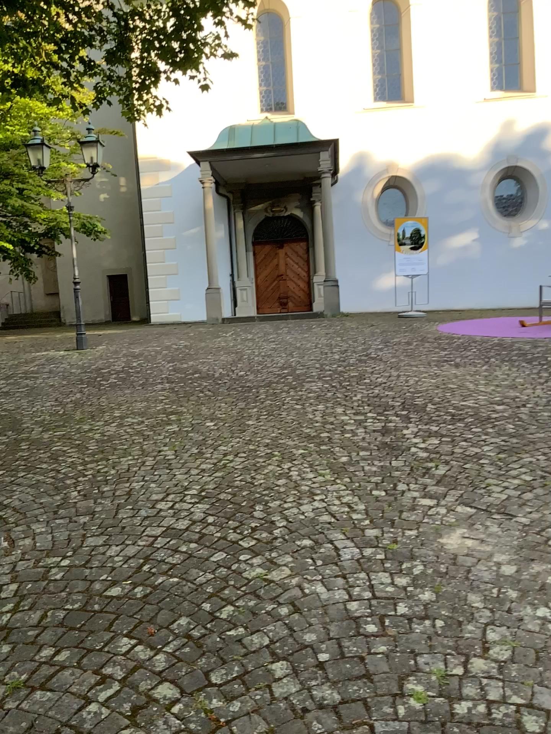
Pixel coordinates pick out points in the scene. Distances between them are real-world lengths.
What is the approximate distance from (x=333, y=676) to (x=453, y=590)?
2.19ft

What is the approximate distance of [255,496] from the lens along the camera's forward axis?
3361mm

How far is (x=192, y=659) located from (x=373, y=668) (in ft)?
1.89

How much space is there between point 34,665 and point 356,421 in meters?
3.10

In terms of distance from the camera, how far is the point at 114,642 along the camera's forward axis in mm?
2111

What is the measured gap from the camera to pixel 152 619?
87.7 inches

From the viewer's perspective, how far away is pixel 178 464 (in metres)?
3.98

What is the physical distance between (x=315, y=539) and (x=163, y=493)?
1.06 meters

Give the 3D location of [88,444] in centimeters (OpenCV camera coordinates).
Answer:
(-138, 64, 457)

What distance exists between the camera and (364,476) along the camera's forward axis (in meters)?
3.59

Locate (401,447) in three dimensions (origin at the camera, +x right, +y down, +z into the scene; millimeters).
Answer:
(843, 584, 4062)

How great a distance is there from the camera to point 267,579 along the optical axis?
8.01 feet

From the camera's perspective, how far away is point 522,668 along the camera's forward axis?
1.86 meters

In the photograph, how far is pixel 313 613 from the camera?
7.19ft

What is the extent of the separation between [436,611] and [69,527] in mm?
1827

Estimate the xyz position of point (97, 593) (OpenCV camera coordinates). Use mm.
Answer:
(-698, 928, 2428)

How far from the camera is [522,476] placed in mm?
3418
